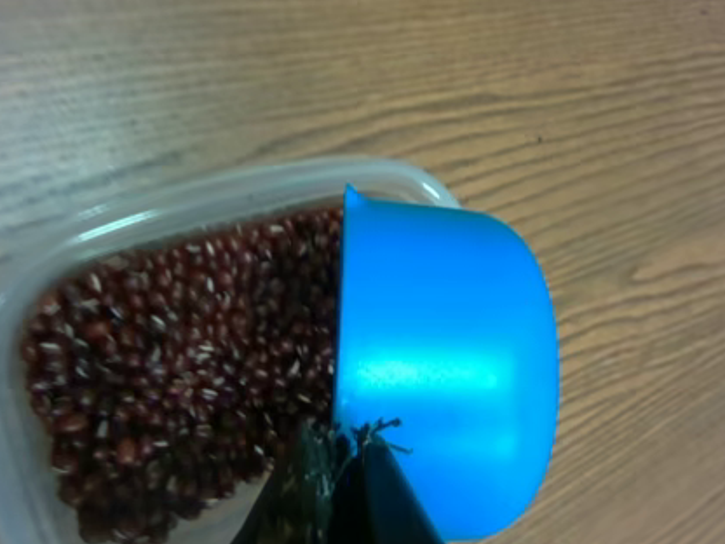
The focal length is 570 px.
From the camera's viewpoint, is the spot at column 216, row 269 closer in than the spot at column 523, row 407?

nope

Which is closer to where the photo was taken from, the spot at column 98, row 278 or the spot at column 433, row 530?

the spot at column 433, row 530

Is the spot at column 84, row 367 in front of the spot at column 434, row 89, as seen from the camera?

yep

